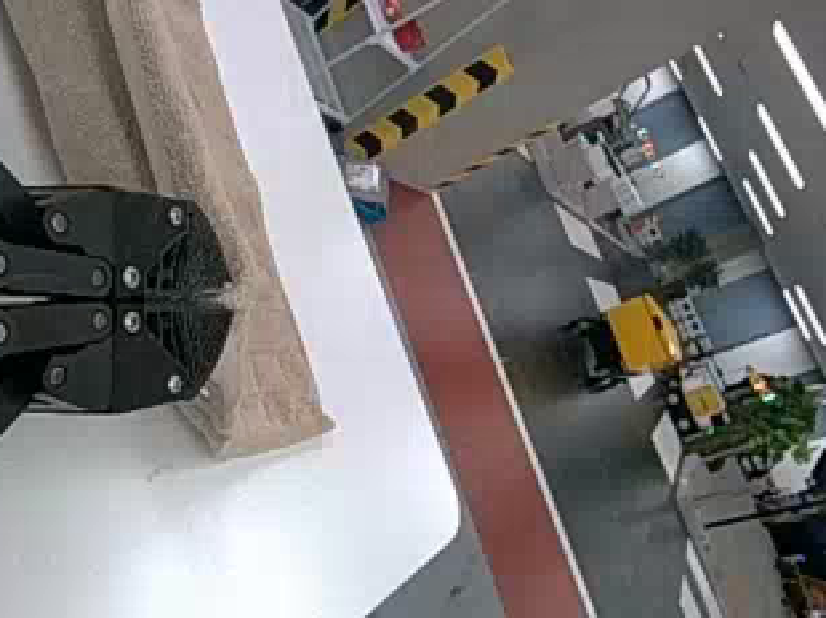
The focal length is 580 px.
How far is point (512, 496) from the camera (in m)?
2.63
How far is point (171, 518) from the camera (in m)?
0.32
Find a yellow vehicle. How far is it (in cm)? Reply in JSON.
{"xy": [632, 344], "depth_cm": 449.0}
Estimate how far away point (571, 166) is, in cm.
697.1
